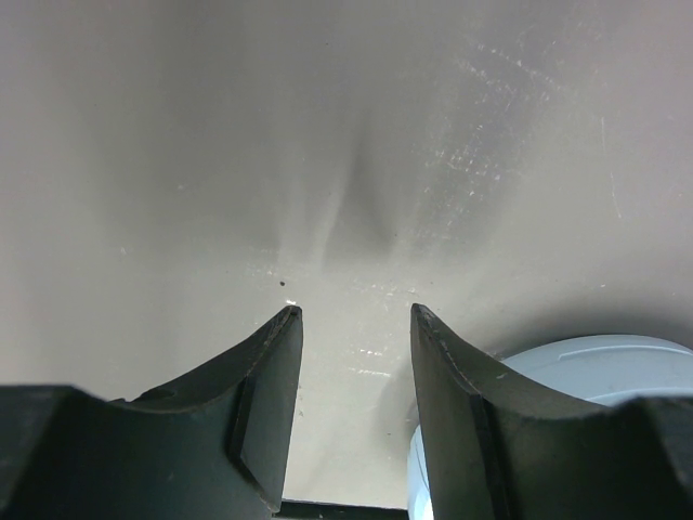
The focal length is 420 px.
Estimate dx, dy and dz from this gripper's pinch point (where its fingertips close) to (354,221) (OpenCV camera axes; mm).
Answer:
(0, -33, 6)

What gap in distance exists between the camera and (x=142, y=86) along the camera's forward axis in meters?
0.121

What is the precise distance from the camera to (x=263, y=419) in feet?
0.300

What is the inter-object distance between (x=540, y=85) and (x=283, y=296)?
0.122 metres

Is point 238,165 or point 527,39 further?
point 238,165

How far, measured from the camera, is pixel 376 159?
0.138 metres

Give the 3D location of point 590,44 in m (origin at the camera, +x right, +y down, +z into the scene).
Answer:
(0.066, -0.060, 0.116)

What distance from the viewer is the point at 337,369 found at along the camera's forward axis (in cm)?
21.6

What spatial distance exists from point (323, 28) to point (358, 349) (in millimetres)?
141

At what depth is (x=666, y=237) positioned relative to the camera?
16.2cm

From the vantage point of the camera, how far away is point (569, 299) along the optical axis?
0.184 metres

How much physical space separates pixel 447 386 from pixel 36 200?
0.151m

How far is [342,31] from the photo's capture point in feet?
0.370

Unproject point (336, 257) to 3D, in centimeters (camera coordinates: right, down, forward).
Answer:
(-0.6, -0.1, 16.6)

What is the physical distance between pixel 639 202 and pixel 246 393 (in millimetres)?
150

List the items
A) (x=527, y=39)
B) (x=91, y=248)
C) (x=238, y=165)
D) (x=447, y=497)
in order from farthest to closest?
1. (x=91, y=248)
2. (x=238, y=165)
3. (x=527, y=39)
4. (x=447, y=497)

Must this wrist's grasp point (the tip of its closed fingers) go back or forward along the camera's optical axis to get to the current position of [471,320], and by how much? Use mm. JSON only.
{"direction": "forward", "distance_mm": 43}

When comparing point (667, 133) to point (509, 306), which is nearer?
point (667, 133)

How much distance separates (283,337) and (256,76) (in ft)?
0.243

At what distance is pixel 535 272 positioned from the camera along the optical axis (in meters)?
0.173

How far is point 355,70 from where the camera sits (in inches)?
4.71

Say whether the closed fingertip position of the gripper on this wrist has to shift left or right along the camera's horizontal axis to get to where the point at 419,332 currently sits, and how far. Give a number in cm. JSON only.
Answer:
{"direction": "right", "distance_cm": 1.9}

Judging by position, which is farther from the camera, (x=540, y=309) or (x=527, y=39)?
(x=540, y=309)

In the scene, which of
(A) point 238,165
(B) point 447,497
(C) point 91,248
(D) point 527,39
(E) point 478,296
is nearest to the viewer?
(B) point 447,497

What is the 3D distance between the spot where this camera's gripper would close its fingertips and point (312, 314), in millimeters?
43

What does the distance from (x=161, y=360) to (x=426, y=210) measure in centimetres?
15.0

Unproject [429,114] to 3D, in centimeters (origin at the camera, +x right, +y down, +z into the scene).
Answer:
(2.3, -4.5, 12.8)
